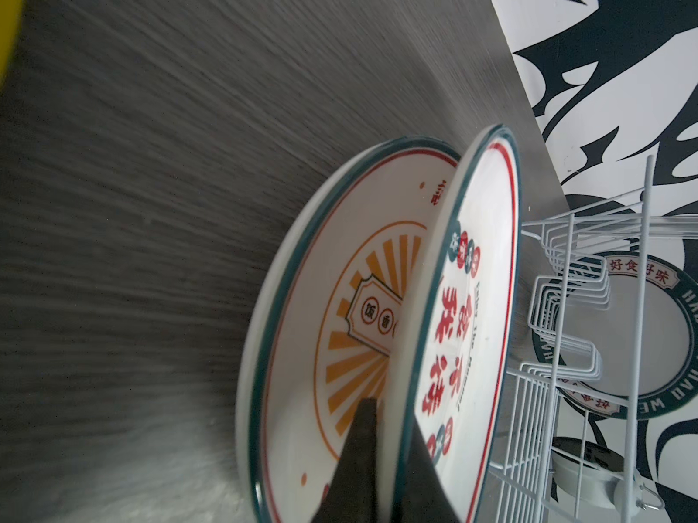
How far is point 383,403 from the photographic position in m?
0.07

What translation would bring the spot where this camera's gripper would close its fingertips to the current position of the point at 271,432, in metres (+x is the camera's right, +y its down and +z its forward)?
(-0.036, 0.007, 0.009)

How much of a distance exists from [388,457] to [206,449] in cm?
7.6

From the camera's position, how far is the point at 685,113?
13.12 inches

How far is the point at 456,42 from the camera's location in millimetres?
207

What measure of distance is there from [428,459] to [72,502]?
9.4 centimetres

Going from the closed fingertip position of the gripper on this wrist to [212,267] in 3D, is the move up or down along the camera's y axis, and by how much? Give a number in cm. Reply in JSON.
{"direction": "up", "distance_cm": 4.6}

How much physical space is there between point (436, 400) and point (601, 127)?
0.49 meters

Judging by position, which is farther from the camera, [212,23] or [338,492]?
[212,23]

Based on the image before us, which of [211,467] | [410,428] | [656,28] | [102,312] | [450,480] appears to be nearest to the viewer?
[410,428]

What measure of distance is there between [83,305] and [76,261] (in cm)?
1.1

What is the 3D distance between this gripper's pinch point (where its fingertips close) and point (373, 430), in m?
0.01

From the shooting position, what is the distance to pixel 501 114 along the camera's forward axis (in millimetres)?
279

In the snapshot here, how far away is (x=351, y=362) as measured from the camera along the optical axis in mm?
134

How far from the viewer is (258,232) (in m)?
0.12

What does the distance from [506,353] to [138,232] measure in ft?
0.74

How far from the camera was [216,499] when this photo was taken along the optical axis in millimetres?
113

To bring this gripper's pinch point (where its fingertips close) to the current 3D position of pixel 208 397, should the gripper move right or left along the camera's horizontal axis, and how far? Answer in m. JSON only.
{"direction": "left", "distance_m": 0.058}

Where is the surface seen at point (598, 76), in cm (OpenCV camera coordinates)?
(30.7, -21.4, 32.1)

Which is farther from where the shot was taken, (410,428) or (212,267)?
(212,267)

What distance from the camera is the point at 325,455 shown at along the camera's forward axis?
12.3cm

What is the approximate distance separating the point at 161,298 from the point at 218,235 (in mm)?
24

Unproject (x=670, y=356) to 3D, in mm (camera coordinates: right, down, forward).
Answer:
(330, 92, 268)

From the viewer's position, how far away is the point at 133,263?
91 millimetres

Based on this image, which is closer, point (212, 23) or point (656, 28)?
point (212, 23)

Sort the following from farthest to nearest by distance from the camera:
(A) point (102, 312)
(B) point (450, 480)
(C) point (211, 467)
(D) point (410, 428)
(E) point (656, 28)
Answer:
(E) point (656, 28), (B) point (450, 480), (C) point (211, 467), (A) point (102, 312), (D) point (410, 428)

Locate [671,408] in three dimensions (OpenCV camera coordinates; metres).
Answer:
(0.312, 0.134, 0.254)
